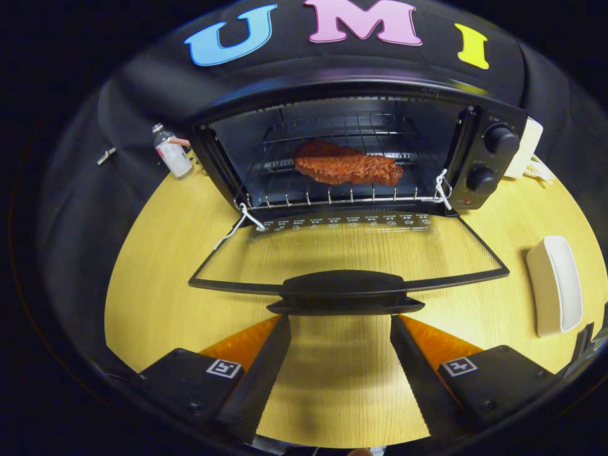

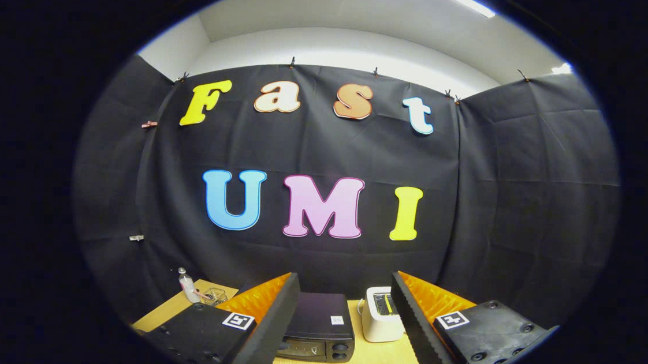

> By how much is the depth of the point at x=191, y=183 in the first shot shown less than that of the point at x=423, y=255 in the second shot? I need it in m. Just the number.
0.404
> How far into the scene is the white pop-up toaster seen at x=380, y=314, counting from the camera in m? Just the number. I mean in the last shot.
0.397
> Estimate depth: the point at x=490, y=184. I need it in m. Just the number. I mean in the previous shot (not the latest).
0.157
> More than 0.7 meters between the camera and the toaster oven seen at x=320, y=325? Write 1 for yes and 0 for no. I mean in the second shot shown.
0
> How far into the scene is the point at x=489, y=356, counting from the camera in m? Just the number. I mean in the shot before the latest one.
0.044
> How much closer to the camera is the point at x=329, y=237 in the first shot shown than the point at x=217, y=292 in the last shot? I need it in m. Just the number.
0.401
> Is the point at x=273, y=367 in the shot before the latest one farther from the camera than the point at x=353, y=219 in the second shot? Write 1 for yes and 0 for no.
0
